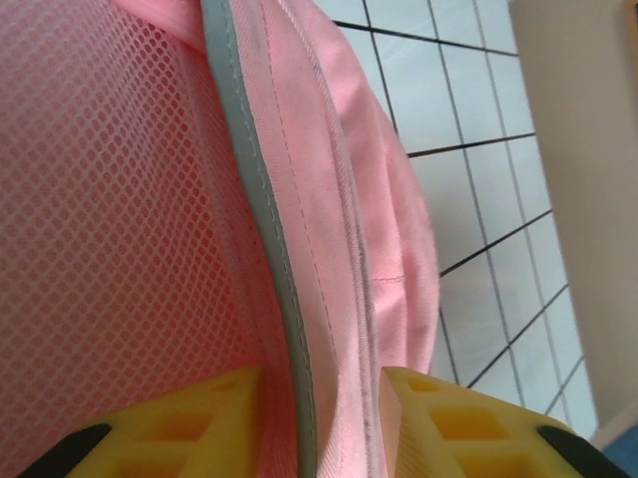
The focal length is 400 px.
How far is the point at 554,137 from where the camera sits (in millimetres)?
546

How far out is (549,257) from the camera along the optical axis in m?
0.484

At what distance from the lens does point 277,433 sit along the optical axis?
0.281ft

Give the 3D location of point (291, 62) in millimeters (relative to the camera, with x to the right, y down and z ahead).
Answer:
(-7, -48, 106)

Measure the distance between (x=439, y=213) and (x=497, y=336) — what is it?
0.462ft

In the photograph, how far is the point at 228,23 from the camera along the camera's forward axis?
0.268ft

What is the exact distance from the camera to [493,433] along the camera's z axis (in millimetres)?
67

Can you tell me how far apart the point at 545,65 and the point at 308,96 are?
568mm

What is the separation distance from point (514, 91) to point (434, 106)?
19.6 centimetres

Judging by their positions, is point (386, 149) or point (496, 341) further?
point (496, 341)

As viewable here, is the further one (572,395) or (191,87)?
(572,395)

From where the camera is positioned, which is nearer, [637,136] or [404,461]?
[404,461]

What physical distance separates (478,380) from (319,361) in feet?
1.019

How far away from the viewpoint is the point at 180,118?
0.088m

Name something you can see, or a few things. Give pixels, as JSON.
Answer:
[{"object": "pink mesh", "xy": [120, 199]}]

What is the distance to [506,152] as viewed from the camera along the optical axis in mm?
438

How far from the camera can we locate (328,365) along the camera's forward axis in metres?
0.085

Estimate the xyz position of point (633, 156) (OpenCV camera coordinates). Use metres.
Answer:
(0.404, -0.108, 0.498)
